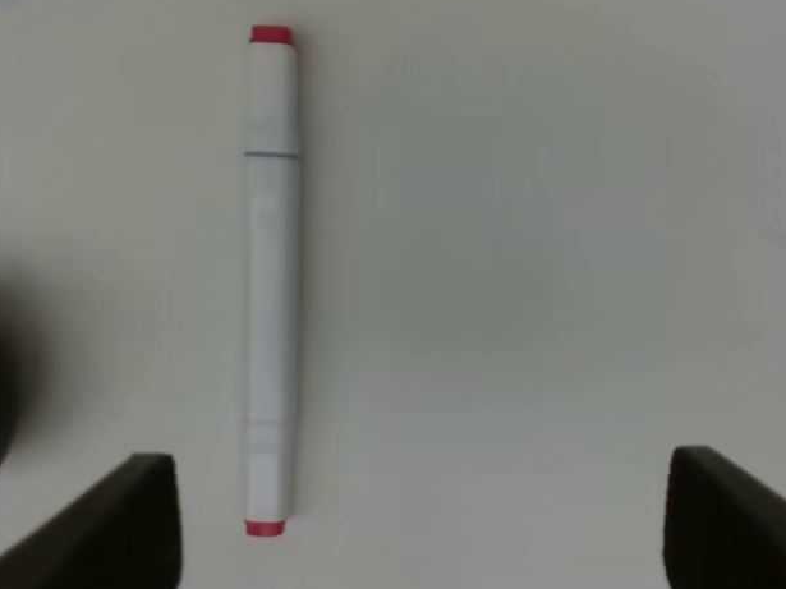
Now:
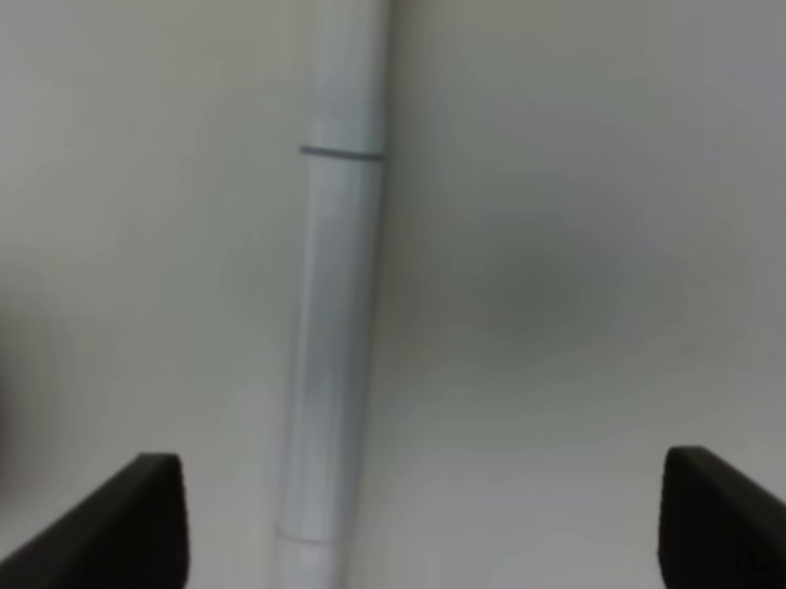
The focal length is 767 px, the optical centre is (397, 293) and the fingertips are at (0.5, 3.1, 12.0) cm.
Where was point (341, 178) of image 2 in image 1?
[270, 173]
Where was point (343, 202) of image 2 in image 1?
[272, 192]
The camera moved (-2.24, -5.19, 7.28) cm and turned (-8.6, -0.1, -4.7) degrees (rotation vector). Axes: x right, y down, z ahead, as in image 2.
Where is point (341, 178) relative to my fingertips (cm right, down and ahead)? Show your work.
Match in image 1: (270, 173)
Lens distortion: small
With the camera's turn undone = (270, 173) rotated by (8.6, 0.1, 4.7) degrees = (282, 41)
Disparity in y = 41 - 178 = -137 px
Pixels from centre = 41 - 293 = -252 px
Depth = (focal length · move down - pixels from centre · move ahead) / disparity = (767 · (-5.19) - (-252) · 7.28) / (-137) = (-3980.73 - (-1834.56)) / (-137) = -2146.17 / (-137) = 15.7 cm
Right of the camera = (x - centre x) · depth / focal length = (341 - 397) · 15.7 / 767 = -1.1 cm
Down from the camera = (y - centre y) · depth / focal length = (178 - 293) · 15.7 / 767 = -2.4 cm
Offset = (right, down, depth) - fingertips = (-1.1, -2.4, 15.7) - (0.5, 3.1, 12.0) = (-1.6, -5.5, 3.7) cm
Would the fingertips close on that exact spot? no
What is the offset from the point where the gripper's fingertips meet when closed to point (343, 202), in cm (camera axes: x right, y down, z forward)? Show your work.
Match in image 1: (272, 192)
Lens distortion: small
With the camera's turn undone = (272, 192) rotated by (8.6, 0.1, 4.7) degrees = (283, 61)
Disparity in y = 61 - 202 = -141 px
Pixels from centre = 61 - 293 = -232 px
Depth = (focal length · move down - pixels from centre · move ahead) / disparity = (767 · (-5.19) - (-232) · 7.28) / (-141) = (-3980.73 - (-1688.96)) / (-141) = -2291.77 / (-141) = 16.3 cm
Right of the camera = (x - centre x) · depth / focal length = (343 - 397) · 16.3 / 767 = -1.1 cm
Down from the camera = (y - centre y) · depth / focal length = (202 - 293) · 16.3 / 767 = -1.9 cm
Offset = (right, down, depth) - fingertips = (-1.1, -1.9, 16.3) - (0.5, 3.1, 12.0) = (-1.6, -5.0, 4.3) cm
Would the fingertips close on that exact spot? no
